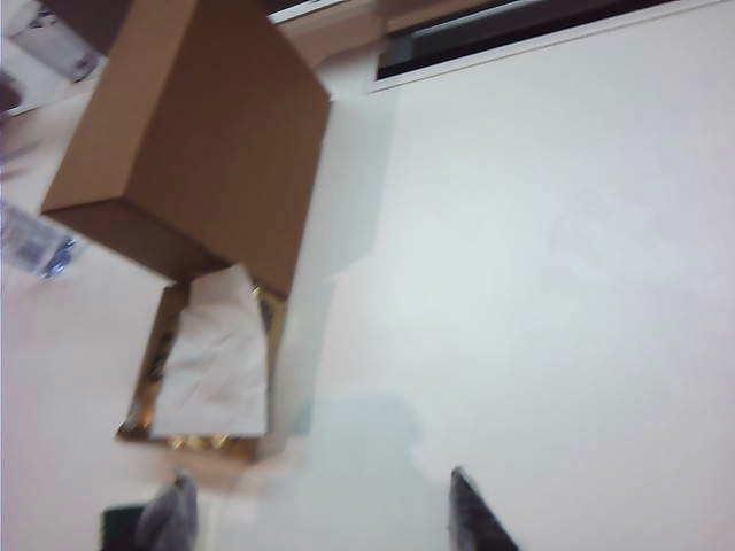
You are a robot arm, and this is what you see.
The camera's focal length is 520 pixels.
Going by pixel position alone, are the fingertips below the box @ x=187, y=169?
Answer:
Yes.
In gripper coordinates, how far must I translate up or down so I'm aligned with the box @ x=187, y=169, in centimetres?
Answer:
The gripper should go 4.8 centimetres down.
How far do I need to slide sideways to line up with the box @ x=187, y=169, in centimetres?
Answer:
About 12.8 centimetres left.
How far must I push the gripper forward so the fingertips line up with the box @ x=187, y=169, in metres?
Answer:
The box @ x=187, y=169: 0.287 metres.
